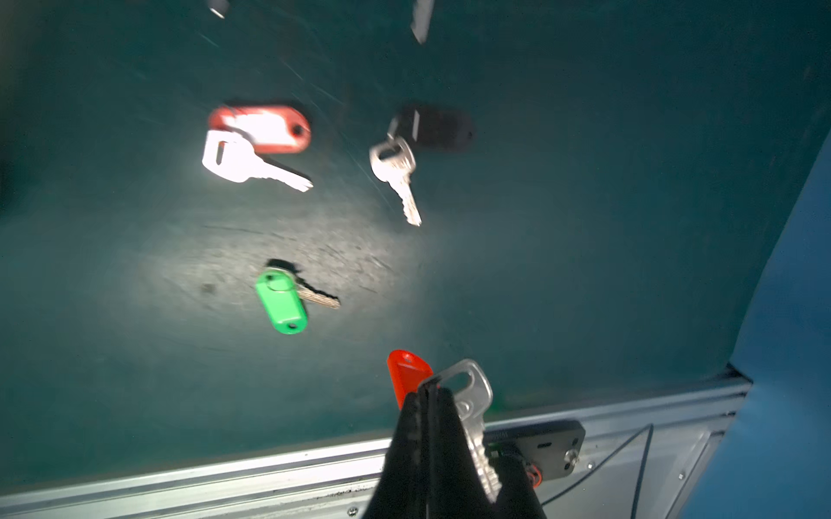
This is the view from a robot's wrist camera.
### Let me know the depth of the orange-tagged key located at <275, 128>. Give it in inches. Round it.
6 inches

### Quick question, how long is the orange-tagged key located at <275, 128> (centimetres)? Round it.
4 centimetres

